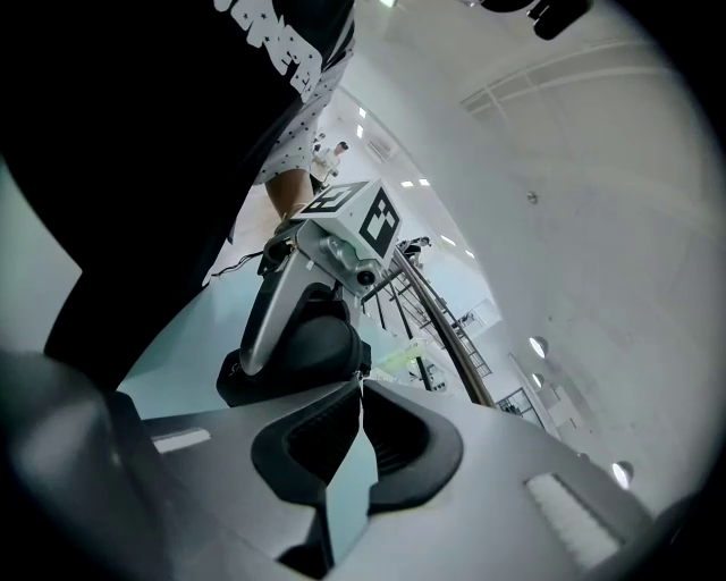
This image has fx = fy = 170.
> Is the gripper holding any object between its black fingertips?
No, nothing visible
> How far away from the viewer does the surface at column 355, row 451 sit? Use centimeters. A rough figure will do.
32
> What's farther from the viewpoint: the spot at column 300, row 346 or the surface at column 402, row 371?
surface at column 402, row 371
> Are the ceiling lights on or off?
The ceiling lights are on.
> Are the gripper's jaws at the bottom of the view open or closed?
Closed or nearly closed
